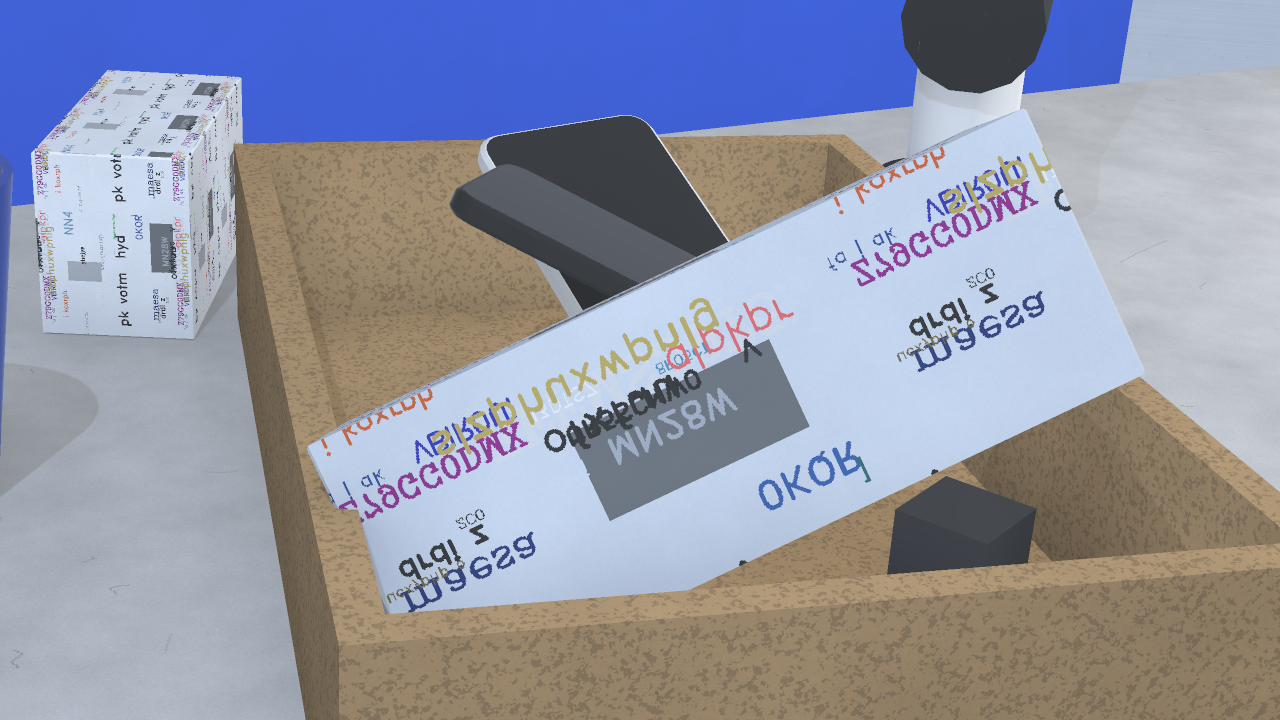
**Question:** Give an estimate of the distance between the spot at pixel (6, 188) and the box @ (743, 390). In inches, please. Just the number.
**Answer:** 10.0

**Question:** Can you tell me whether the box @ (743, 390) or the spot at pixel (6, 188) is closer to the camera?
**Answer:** box @ (743, 390)

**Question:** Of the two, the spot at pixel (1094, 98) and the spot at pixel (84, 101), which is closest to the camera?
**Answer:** spot at pixel (84, 101)

